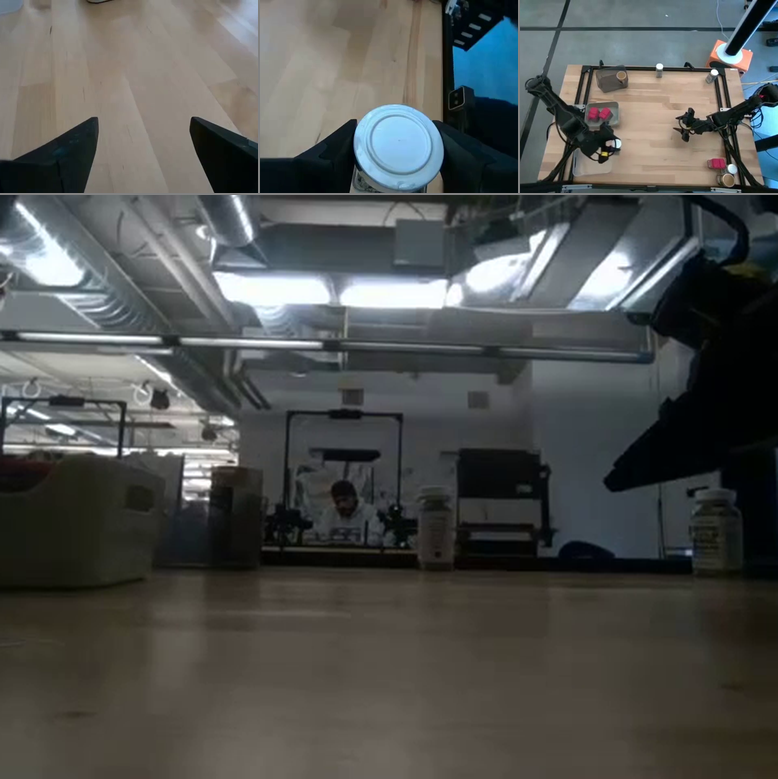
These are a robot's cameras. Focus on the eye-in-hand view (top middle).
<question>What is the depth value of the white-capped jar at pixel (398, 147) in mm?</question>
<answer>79 mm</answer>
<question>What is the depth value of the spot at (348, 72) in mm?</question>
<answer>349 mm</answer>
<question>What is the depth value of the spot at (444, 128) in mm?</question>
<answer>94 mm</answer>
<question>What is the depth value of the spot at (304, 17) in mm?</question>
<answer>372 mm</answer>
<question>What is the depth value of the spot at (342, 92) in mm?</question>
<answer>326 mm</answer>
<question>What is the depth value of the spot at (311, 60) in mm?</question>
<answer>334 mm</answer>
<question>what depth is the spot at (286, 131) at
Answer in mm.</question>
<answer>267 mm</answer>
